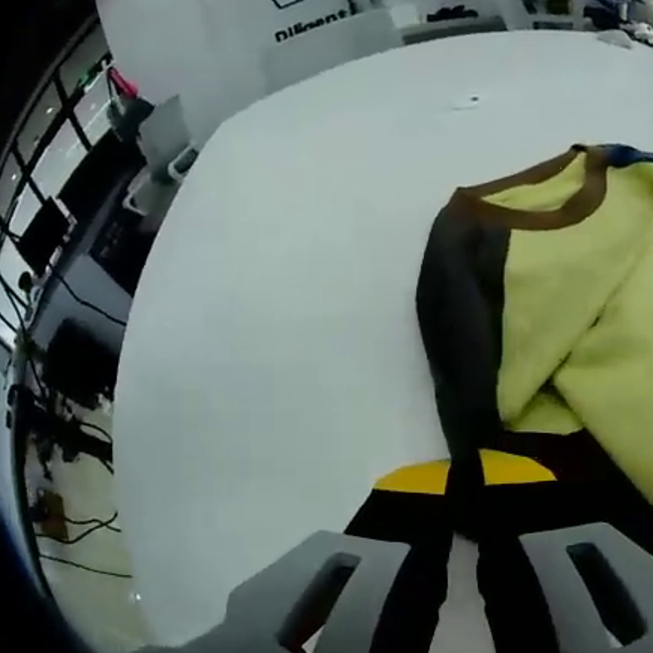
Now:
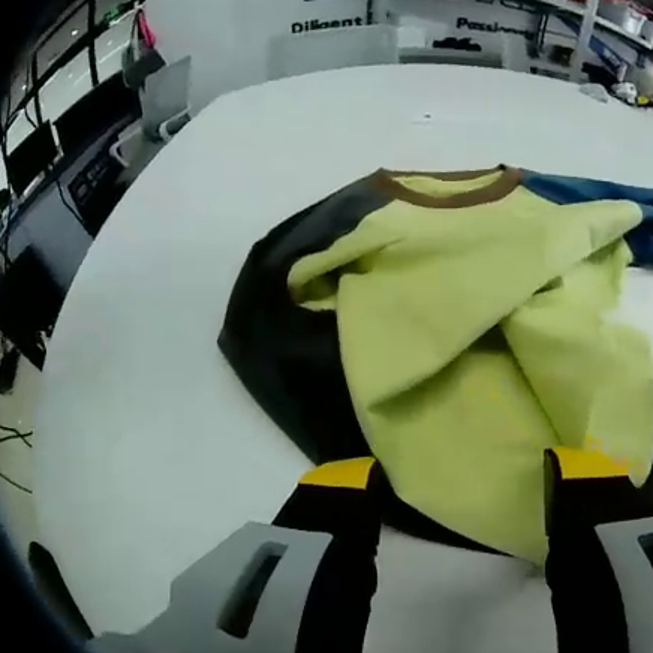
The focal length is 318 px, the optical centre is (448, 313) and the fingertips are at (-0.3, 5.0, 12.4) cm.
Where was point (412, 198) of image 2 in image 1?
[525, 222]
